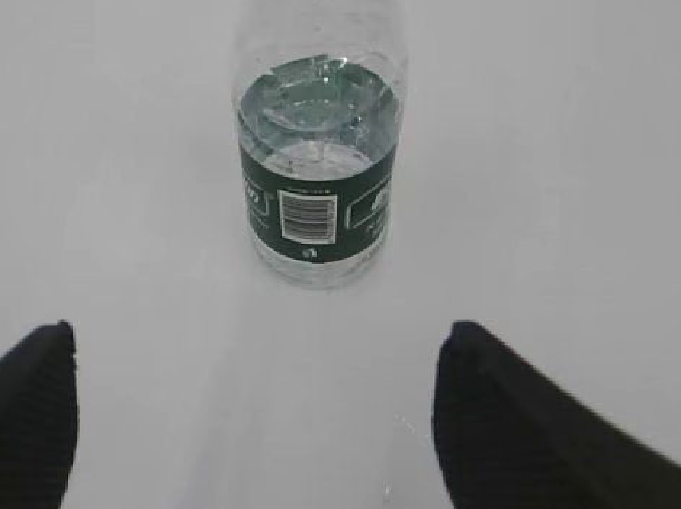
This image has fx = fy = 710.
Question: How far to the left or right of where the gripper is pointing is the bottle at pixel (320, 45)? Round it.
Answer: Right: 2 cm.

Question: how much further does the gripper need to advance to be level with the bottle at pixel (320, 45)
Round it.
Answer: 12 cm.

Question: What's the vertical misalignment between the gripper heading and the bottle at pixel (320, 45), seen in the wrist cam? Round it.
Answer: Up: 3 cm.

